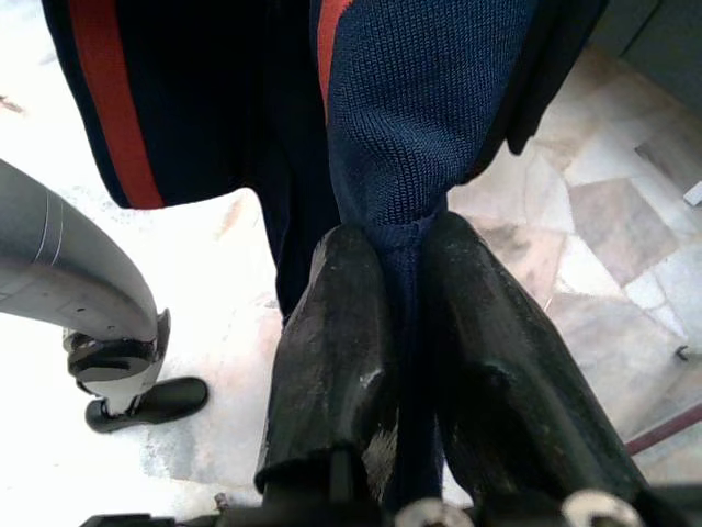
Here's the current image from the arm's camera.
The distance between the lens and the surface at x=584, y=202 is 101.2 cm.
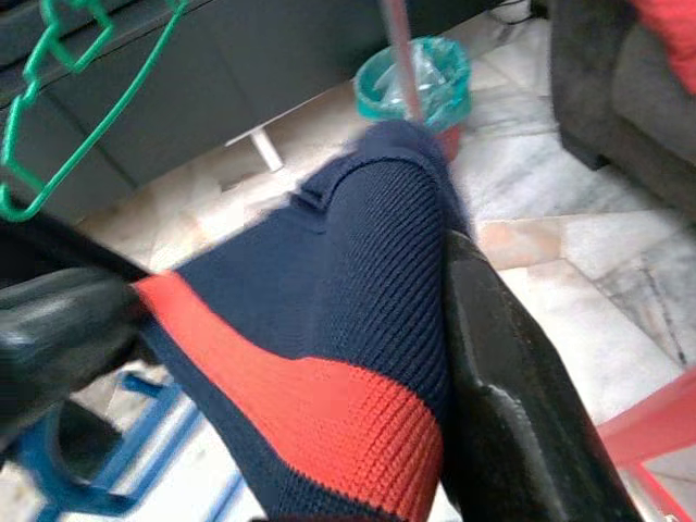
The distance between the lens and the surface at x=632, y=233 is 85.9 cm.
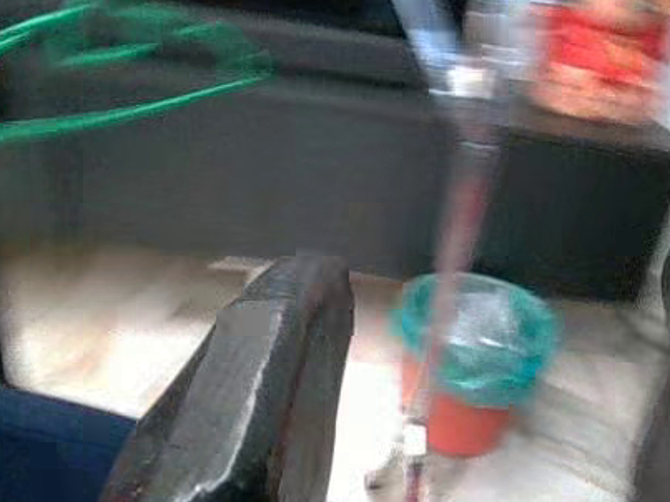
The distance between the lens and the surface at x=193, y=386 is 6.5 cm.
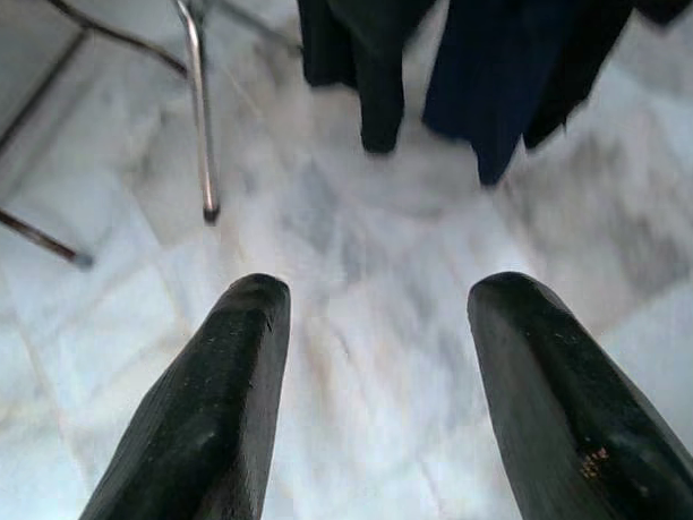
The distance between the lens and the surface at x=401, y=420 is 63.5 cm.
